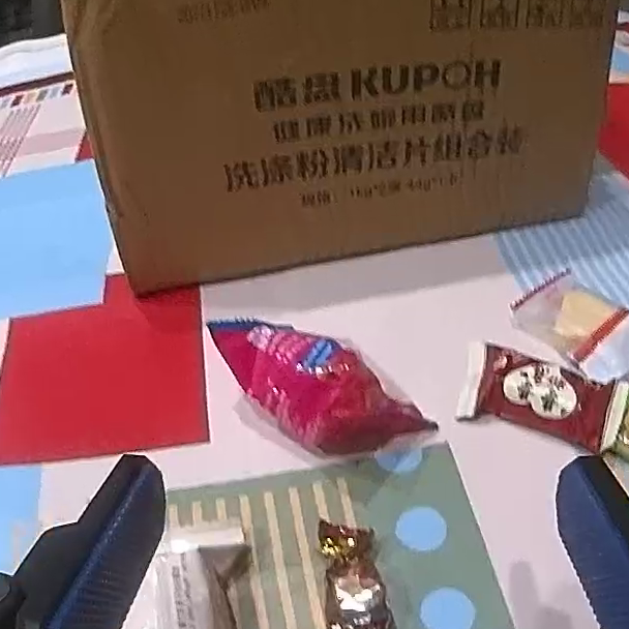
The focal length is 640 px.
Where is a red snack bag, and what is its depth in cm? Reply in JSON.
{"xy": [318, 389], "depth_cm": 20.8}
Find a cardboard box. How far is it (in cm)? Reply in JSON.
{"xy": [393, 71], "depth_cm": 24.3}
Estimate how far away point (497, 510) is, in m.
0.206
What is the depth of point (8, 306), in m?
0.286
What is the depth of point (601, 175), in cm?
36.3
